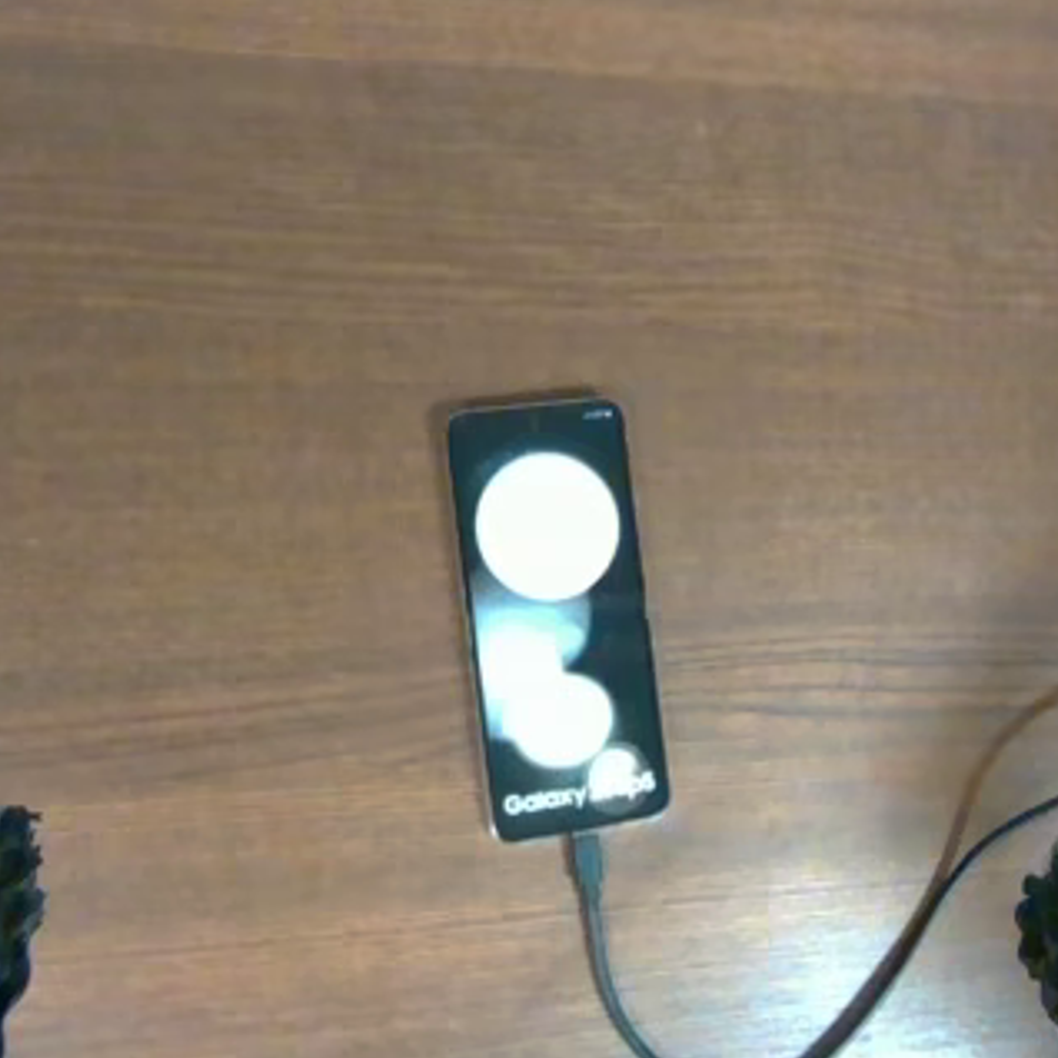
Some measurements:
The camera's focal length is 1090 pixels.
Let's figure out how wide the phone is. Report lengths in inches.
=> Around 2.7 inches across.
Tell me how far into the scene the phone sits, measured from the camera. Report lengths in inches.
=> The camera is 16.5 inches from the phone.
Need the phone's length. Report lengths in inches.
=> 6.5 inches or so.
